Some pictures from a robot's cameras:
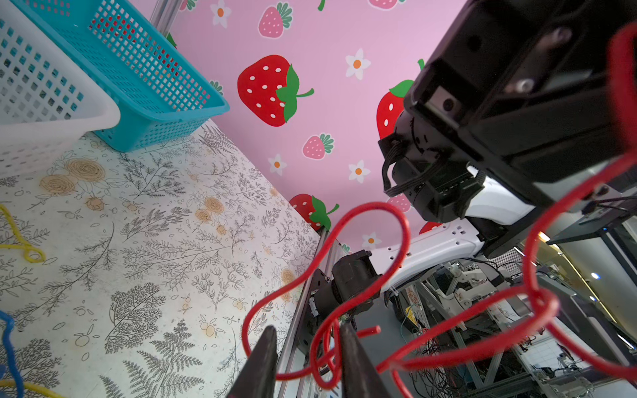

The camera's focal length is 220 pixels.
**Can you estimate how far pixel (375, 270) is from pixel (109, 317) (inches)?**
14.1 in

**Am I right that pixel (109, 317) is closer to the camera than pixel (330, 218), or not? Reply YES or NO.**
YES

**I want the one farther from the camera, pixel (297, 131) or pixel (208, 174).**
pixel (297, 131)

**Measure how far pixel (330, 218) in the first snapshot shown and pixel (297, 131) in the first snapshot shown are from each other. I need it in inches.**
10.8 in

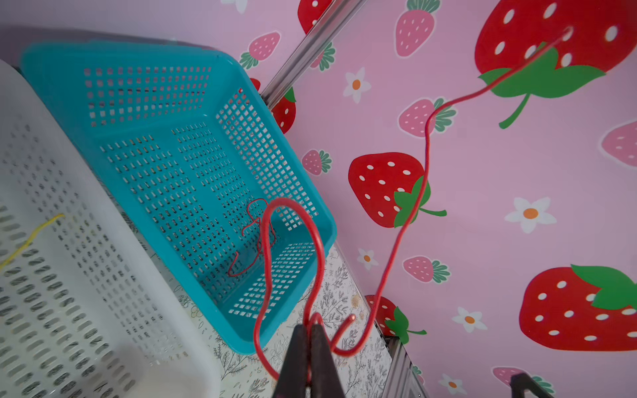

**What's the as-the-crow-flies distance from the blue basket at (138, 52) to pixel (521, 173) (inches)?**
22.6 in

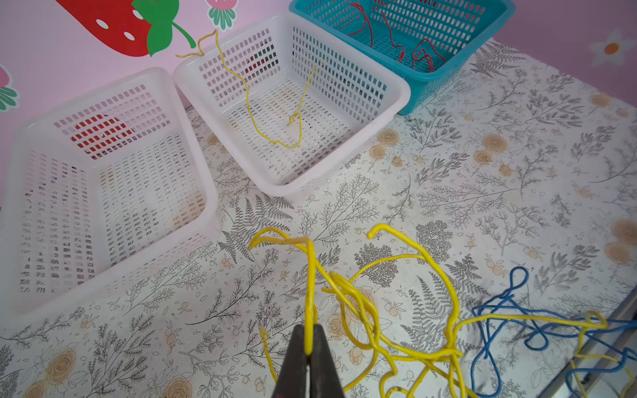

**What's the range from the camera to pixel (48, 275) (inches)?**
11.6 in

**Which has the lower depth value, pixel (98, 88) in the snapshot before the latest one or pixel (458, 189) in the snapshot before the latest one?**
pixel (98, 88) in the snapshot before the latest one

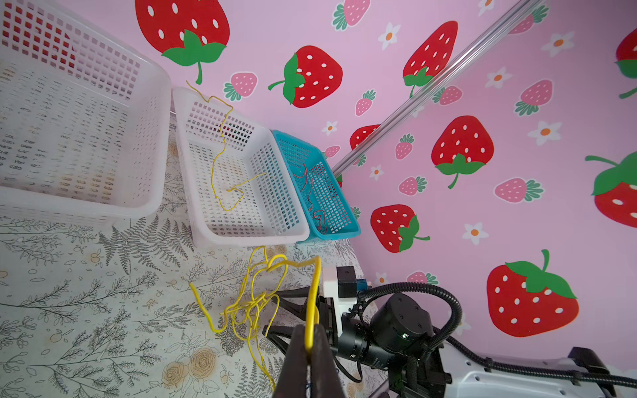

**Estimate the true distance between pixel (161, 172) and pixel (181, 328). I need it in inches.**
8.9 in

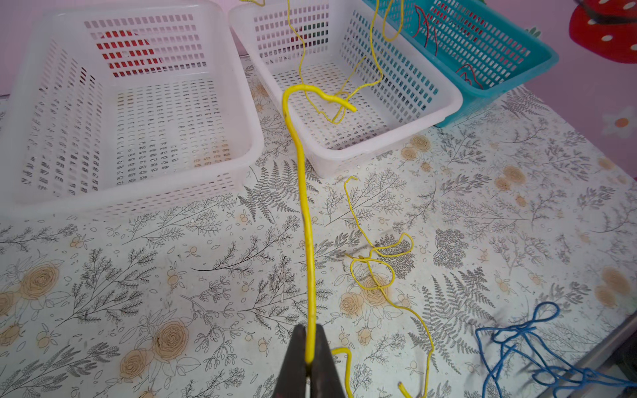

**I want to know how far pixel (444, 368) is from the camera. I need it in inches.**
10.8 in

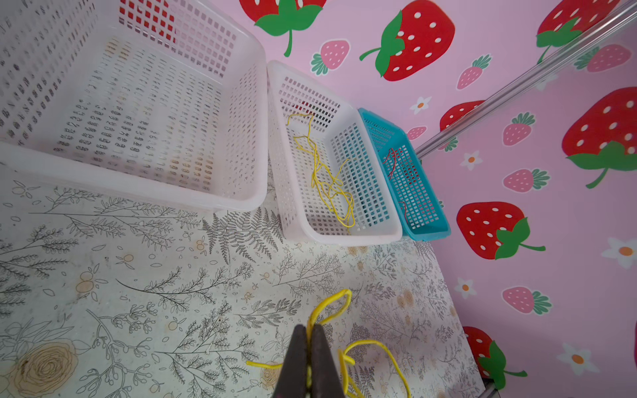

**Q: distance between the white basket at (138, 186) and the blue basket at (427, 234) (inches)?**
21.4 in

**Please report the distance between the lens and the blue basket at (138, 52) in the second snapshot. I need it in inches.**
10.2 in

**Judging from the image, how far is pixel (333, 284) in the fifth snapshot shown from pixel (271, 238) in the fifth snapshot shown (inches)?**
4.2 in

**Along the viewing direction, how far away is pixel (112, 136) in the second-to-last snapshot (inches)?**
14.6 in

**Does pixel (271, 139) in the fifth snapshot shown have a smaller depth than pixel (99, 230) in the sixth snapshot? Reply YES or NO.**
NO

